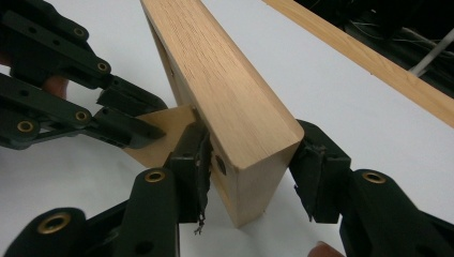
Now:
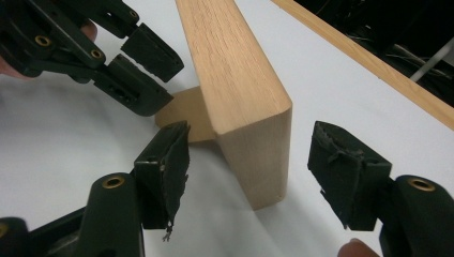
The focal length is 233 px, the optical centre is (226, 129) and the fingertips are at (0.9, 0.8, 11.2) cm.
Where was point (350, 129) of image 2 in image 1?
[326, 127]
